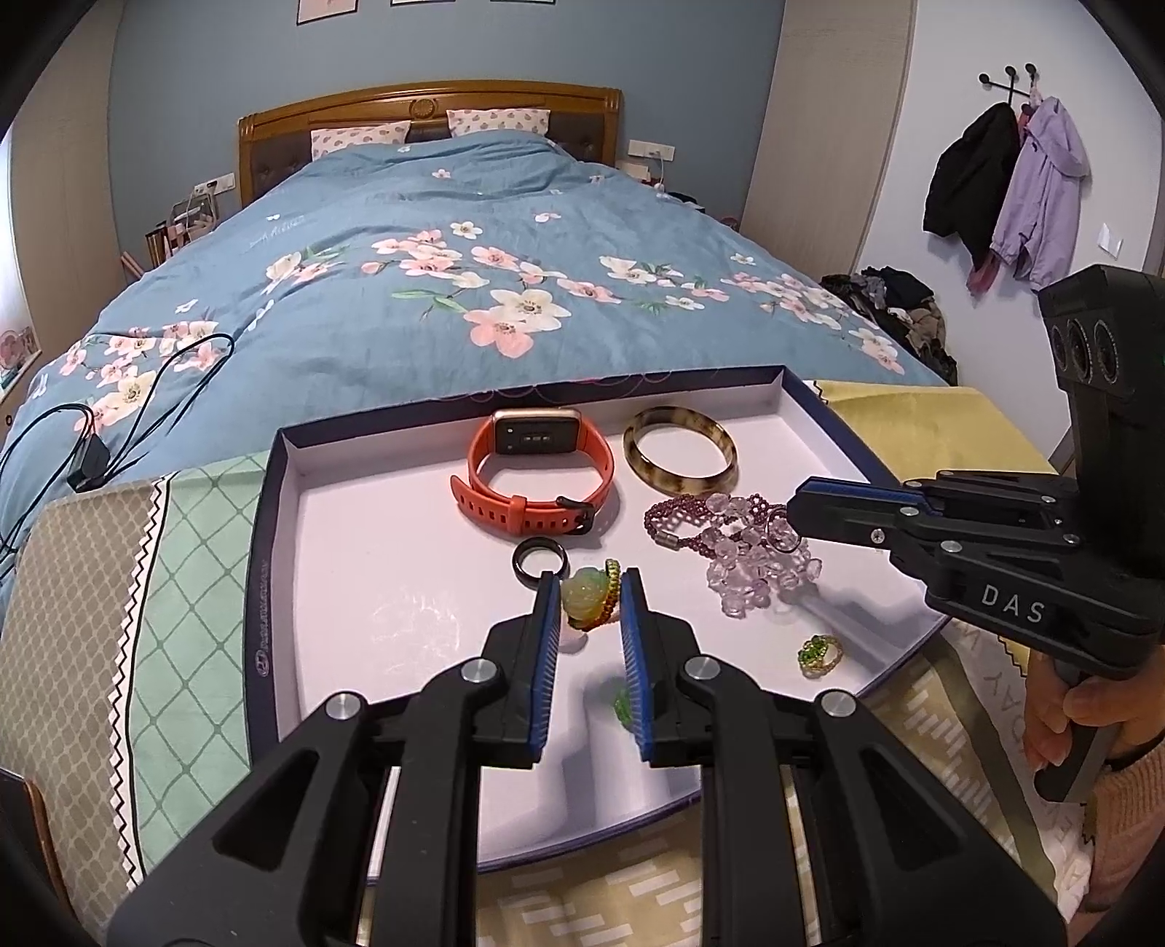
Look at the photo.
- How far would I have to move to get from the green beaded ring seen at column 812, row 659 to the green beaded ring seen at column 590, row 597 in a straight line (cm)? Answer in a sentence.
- Going straight from the green beaded ring seen at column 812, row 659 to the green beaded ring seen at column 590, row 597 covers 10.2 centimeters.
